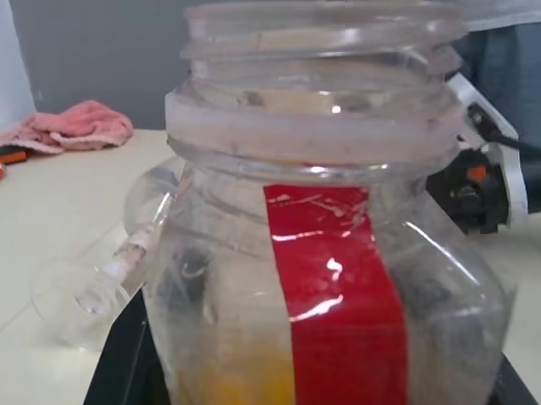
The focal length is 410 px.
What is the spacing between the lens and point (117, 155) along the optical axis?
56.6 centimetres

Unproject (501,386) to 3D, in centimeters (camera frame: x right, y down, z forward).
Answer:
(3.6, 2.9, 6.5)

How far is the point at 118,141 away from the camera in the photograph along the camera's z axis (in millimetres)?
599

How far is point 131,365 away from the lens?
6.1 centimetres

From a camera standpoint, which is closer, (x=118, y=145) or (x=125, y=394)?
(x=125, y=394)

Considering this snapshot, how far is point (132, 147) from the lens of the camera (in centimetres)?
59.8

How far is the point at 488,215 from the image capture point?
302 mm

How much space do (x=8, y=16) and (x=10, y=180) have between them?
438 millimetres

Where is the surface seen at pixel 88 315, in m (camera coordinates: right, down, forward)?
(-0.114, 0.071, 0.249)

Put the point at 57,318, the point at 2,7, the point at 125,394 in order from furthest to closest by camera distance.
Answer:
the point at 2,7 > the point at 57,318 > the point at 125,394

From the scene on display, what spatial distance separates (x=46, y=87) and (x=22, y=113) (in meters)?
0.071

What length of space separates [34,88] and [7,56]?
0.256 feet

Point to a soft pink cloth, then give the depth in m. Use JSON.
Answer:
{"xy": [69, 123], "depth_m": 0.591}

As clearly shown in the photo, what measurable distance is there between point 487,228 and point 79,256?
0.321 metres

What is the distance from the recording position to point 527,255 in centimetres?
32.4

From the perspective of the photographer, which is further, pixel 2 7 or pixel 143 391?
pixel 2 7

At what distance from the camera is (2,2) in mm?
722

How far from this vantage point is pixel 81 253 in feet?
1.109
